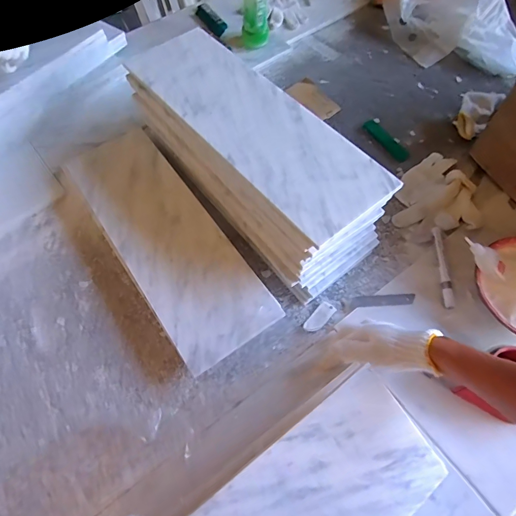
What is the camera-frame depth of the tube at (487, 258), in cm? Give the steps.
Opposite edges: (465, 236), (504, 279)
Actual span across the line of sight ≈ 8.6 cm
Span in pixels = √((504 - 465)² + (279 - 236)²) = 58 px
Focal length ≈ 370 px
Depth = focal length · actual span / span in pixels = 370 · 8.6 / 58 = 54.9 cm
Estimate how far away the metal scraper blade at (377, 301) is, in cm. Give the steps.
Opposite edges: (348, 303), (414, 297)
Actual span across the line of sight ≈ 10.6 cm
Span in pixels = √((414 - 348)² + (303 - 297)²) = 66 px
Depth = focal length · actual span / span in pixels = 370 · 10.6 / 66 = 59.4 cm
